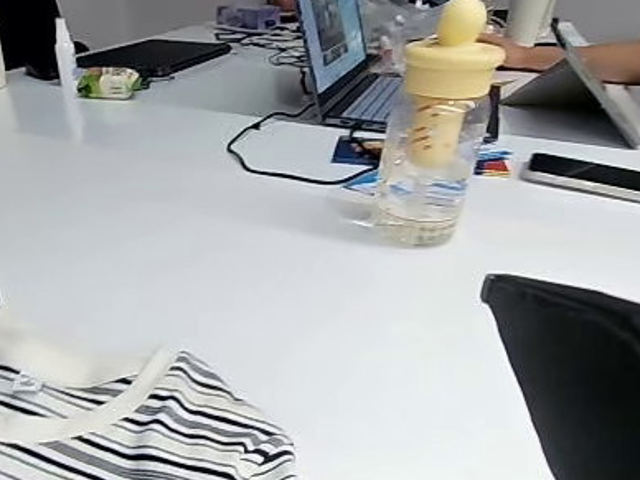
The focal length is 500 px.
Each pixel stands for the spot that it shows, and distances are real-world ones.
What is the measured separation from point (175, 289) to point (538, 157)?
0.49 m

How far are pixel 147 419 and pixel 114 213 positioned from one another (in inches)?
10.74

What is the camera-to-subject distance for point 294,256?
0.44m

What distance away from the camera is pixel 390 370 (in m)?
0.34

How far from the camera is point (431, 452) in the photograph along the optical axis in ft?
0.93

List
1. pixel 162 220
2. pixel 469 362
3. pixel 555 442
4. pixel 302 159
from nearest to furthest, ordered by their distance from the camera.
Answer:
1. pixel 555 442
2. pixel 469 362
3. pixel 162 220
4. pixel 302 159

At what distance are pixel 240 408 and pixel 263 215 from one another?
0.26 m

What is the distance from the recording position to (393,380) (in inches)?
12.84

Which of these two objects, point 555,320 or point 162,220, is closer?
point 555,320

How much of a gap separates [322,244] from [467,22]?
20.7 centimetres

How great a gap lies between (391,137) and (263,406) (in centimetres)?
26.2

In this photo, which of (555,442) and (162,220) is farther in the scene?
(162,220)

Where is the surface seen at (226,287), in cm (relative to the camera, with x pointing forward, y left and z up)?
(39.5, 7.5, -3.9)

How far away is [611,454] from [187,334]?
30.3 cm

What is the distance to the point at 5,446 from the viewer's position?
0.24 metres

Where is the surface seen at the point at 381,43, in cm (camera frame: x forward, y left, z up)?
(105.3, -12.0, 39.3)

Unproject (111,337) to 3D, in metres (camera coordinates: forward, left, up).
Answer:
(0.329, 0.145, -0.068)

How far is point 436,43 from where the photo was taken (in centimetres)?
41.7

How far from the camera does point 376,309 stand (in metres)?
0.39

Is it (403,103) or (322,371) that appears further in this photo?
(403,103)

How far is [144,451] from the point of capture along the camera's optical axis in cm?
25.2

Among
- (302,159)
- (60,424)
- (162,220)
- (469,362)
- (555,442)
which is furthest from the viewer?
(302,159)

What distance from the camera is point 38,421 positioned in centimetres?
25.8
